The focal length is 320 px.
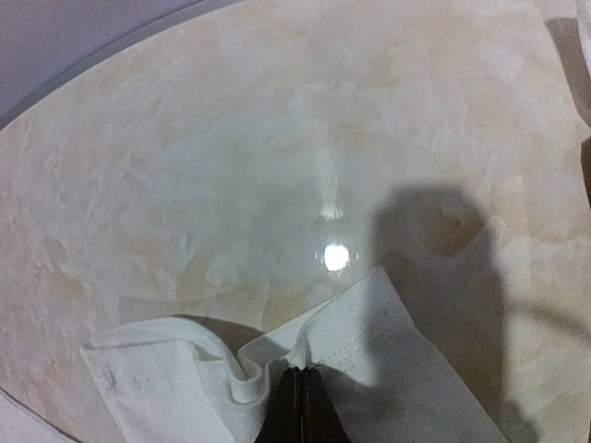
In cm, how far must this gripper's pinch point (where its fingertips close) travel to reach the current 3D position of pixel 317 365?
0.8

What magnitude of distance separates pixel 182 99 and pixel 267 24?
4.9 centimetres

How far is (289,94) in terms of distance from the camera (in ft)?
0.364

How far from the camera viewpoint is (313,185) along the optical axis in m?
0.105

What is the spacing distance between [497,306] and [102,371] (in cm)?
16.3

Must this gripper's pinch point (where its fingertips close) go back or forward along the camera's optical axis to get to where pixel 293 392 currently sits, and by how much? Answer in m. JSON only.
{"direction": "back", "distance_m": 0.017}

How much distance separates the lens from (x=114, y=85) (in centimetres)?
13.9

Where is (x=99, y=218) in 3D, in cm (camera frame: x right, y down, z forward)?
(-9.4, -0.1, 12.9)

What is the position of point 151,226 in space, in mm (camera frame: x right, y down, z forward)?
(-59, 3, 120)

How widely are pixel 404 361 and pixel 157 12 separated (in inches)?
8.16

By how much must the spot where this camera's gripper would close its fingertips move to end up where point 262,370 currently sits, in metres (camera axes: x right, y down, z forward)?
(-0.013, -0.002, 0.006)

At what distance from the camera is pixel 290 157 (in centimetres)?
10.8

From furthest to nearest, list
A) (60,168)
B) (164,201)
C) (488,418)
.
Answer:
(60,168) → (164,201) → (488,418)

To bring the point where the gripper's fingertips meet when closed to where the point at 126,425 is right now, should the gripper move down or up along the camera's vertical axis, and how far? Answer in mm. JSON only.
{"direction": "down", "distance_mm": 42}

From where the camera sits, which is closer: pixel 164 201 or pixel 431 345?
pixel 431 345

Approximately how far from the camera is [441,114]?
0.096 m

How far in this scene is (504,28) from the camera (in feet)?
0.302

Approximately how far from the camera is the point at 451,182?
9.3cm

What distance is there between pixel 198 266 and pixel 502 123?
0.122 meters

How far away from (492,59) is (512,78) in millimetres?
11

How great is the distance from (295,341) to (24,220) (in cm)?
18.8

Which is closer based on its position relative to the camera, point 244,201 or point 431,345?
point 431,345

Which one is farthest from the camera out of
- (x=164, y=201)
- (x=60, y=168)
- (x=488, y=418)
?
(x=60, y=168)

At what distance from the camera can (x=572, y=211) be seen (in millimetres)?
80

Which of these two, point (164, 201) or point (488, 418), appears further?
point (164, 201)

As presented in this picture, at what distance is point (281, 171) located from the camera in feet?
0.355

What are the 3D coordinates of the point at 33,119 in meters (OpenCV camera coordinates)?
(-0.189, -0.073, 0.163)
